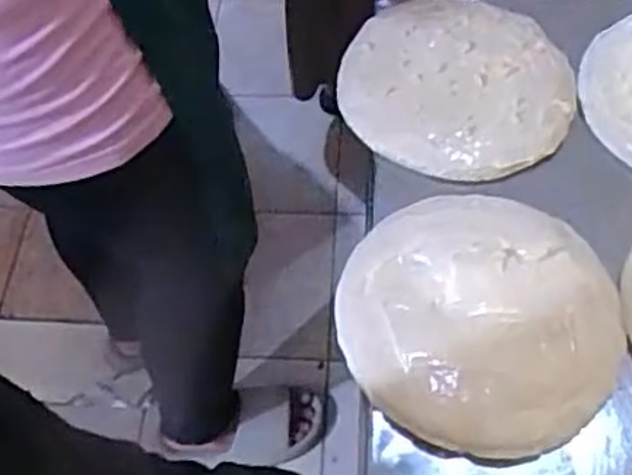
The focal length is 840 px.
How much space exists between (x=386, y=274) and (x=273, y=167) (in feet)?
4.140

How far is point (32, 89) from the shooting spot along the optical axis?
67.8 centimetres

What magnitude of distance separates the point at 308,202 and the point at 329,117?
0.596 ft

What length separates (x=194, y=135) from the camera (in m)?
0.997

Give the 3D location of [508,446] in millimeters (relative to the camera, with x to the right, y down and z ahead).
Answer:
(126, 136, 560)

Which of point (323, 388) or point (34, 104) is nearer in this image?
point (34, 104)

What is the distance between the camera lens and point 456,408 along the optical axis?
577mm

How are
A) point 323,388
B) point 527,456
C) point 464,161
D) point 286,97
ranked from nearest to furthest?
point 527,456 < point 464,161 < point 323,388 < point 286,97

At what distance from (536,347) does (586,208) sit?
0.139m

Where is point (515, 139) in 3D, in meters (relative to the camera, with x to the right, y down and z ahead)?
(0.165, -0.081, 0.689)

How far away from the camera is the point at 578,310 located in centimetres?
60.8

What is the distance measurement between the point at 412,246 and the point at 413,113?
0.438 ft

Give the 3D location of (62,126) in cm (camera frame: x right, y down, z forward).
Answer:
(-21.6, -9.5, 71.1)

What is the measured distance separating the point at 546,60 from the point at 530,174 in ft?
0.376

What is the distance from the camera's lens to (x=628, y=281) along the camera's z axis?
62.1 cm

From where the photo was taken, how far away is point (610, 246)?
2.130ft

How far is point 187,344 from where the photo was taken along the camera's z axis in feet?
4.017

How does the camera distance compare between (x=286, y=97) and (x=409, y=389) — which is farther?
(x=286, y=97)

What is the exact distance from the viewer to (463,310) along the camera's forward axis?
24.00 inches

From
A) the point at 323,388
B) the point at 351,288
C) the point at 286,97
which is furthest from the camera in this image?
the point at 286,97

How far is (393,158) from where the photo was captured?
69.0cm

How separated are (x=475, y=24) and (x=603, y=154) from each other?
0.163 meters
